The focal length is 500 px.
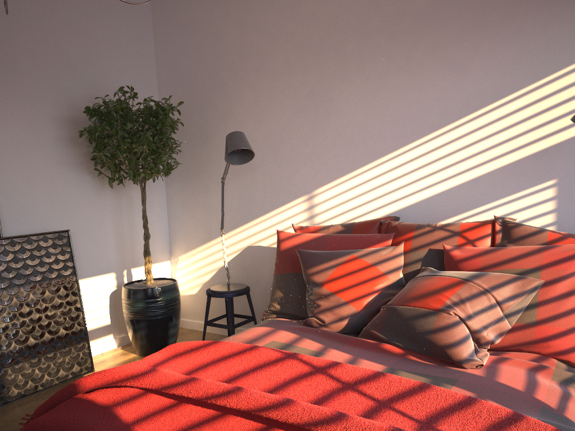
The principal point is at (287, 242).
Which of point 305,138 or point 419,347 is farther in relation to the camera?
point 305,138

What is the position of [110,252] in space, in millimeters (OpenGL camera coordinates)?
(-1416, -80, -3974)

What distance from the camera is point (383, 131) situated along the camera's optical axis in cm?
323

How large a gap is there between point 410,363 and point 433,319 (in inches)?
8.3

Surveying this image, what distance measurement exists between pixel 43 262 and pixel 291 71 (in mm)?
2155

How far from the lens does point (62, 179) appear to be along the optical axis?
3615 mm

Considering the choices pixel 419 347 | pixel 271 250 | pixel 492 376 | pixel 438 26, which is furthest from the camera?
pixel 271 250

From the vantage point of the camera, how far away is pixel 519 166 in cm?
282

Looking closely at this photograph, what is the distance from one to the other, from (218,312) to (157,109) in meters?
1.74

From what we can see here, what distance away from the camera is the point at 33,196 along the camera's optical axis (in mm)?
3444

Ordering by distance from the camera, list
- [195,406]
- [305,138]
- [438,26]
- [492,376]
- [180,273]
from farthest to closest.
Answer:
1. [180,273]
2. [305,138]
3. [438,26]
4. [492,376]
5. [195,406]

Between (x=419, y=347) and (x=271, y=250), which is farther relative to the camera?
(x=271, y=250)

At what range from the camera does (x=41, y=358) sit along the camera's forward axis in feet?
10.7

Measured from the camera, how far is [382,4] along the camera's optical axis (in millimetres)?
3132

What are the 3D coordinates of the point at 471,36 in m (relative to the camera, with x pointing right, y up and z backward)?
(1.06, 1.19, -2.87)

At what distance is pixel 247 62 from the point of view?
3756 mm

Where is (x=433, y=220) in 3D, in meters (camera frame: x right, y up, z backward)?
(0.92, 0.14, -3.13)

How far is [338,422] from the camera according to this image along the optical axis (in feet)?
4.37

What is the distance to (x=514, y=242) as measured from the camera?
102 inches

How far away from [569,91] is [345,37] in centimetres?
141

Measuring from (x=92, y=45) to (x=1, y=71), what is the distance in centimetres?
76

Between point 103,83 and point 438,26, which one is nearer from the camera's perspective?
point 438,26

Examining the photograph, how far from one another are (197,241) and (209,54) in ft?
5.01
